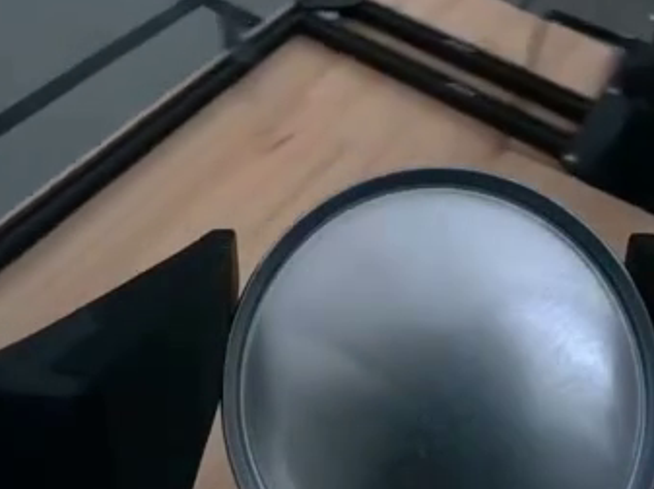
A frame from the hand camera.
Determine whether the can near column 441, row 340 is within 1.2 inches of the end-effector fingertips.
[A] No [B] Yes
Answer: B
